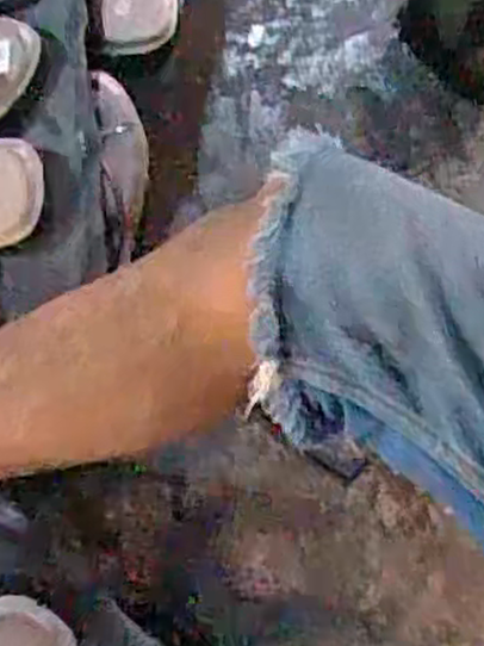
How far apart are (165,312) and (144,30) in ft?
0.890

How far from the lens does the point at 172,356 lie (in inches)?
18.95

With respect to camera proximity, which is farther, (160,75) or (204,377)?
(160,75)

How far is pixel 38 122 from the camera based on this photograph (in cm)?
60.0

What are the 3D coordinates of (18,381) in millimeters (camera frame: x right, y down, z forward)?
(-118, 30, 511)

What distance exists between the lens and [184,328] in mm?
480

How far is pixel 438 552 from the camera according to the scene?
0.576 m

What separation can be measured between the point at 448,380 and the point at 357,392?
52 millimetres

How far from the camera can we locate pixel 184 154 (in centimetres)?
66.3

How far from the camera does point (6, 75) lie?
0.601m

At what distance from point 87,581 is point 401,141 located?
0.375 metres

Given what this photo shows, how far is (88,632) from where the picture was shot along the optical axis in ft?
1.841

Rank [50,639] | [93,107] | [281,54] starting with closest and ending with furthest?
1. [50,639]
2. [93,107]
3. [281,54]

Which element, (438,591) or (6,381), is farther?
(438,591)

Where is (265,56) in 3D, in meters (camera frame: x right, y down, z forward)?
(0.018, -0.217, 0.728)

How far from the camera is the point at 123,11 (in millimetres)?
653

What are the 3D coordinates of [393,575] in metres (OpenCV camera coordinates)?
(0.094, 0.153, 0.576)

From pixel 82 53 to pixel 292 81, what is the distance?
0.565ft

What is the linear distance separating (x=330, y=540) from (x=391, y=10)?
426 millimetres

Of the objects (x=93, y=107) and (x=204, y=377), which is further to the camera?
(x=93, y=107)

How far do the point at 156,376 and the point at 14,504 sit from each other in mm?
139

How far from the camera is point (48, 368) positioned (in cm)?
50.7

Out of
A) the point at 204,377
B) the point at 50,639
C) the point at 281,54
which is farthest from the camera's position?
the point at 281,54
